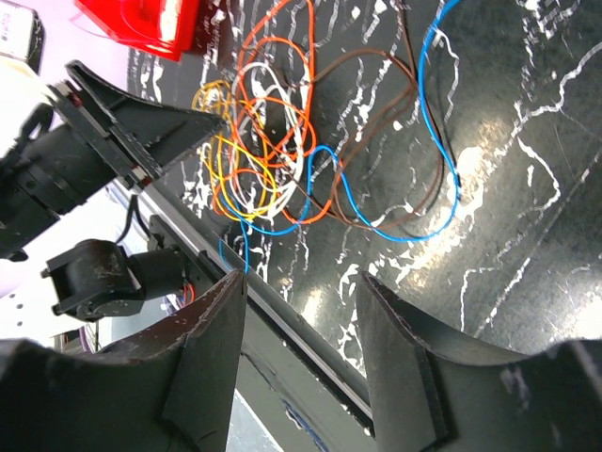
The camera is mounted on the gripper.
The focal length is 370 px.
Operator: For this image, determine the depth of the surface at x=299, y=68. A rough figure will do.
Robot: 312 mm.
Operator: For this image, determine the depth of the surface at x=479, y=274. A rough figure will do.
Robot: 231 mm.
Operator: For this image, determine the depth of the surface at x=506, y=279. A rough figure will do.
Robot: 220 mm.
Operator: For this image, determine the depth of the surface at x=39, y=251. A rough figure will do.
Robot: 677 mm.
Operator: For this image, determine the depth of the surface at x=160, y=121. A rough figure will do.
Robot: 300 mm.
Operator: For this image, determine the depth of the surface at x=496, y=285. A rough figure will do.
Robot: 224 mm.
